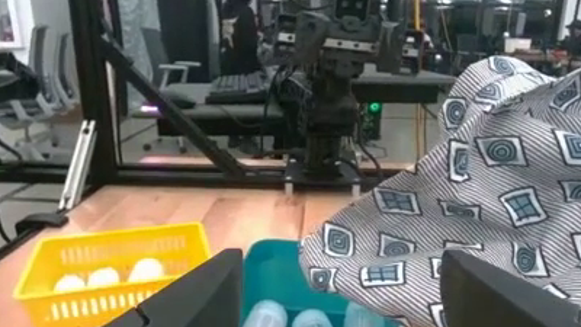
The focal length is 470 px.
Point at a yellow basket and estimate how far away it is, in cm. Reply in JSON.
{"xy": [71, 313], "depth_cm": 37.2}
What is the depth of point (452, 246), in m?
0.212
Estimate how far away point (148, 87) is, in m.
0.733
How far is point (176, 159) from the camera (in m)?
0.868
